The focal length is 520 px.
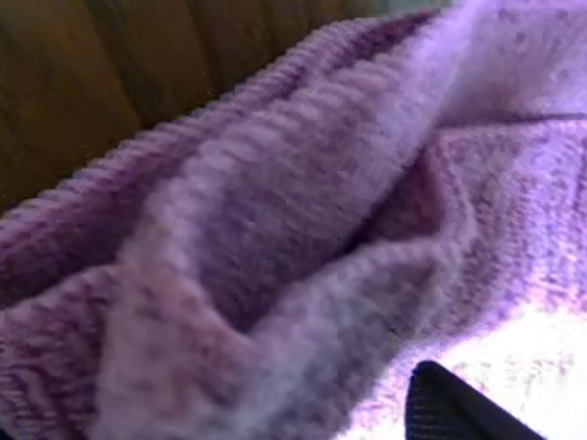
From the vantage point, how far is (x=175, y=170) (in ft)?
0.22

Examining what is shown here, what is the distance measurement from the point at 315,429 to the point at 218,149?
0.04 m

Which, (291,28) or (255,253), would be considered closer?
(255,253)

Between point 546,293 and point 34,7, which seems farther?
point 546,293

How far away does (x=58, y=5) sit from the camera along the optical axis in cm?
6.4

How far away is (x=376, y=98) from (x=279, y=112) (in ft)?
0.04

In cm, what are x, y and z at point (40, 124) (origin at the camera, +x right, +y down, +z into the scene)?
(-3.5, -1.3, 6.9)

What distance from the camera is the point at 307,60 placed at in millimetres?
80

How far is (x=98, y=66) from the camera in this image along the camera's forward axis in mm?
71

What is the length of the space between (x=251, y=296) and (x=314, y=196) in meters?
0.01

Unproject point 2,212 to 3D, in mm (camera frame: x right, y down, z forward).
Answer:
(-41, -1, 70)

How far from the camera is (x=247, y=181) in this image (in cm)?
6.2

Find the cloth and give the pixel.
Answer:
[331, 250]

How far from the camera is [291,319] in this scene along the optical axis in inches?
2.50

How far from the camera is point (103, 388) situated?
0.06 metres

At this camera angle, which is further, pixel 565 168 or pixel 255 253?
pixel 565 168

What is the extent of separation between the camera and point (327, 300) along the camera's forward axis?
6.6 centimetres
